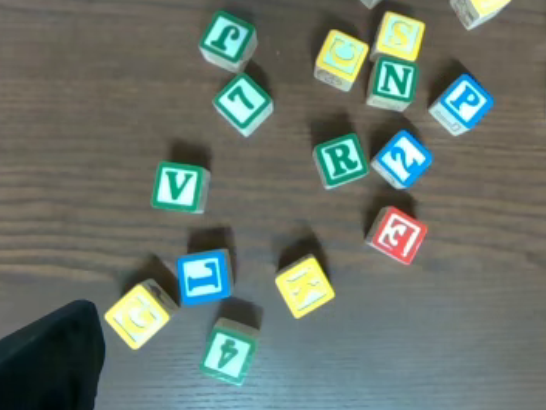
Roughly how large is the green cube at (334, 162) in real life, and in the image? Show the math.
True size ≈ 3.3 cm
Endpoints: (317, 169), (362, 153)
Size in pixels = √((362 − 317)² + (169 − 153)²) = 48 px
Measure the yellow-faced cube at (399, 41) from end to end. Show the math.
True size ≈ 3.1 cm
Endpoints: (378, 34), (419, 48)
Size in pixels = √((419 − 378)² + (48 − 34)²) = 43 px
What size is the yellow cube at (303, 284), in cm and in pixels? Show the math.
True size ≈ 3.1 cm
Endpoints: (292, 265), (316, 307)
Size in pixels = √((316 − 292)² + (307 − 265)²) = 48 px
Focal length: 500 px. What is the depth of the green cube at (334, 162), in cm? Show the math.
Distance from the camera = focal length × true size / size in pixels = 500 × 3.3 / 48 = 34.4 cm
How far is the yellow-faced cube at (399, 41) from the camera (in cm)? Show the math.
Distance from the camera = focal length × true size / size in pixels = 500 × 3.1 / 43 = 36.0 cm
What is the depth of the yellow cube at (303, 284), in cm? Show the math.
Distance from the camera = focal length × true size / size in pixels = 500 × 3.1 / 48 = 32.3 cm
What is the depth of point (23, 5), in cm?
36.5
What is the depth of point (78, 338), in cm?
8.8
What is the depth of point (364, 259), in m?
0.366
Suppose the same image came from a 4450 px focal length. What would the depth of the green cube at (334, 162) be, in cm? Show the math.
Distance from the camera = focal length × true size / size in pixels = 4450 × 3.3 / 48 = 305.9 cm
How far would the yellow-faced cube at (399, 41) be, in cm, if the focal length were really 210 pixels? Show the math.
Distance from the camera = focal length × true size / size in pixels = 210 × 3.1 / 43 = 15.1 cm
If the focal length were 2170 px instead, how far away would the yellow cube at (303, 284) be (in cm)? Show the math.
Distance from the camera = focal length × true size / size in pixels = 2170 × 3.1 / 48 = 140.1 cm
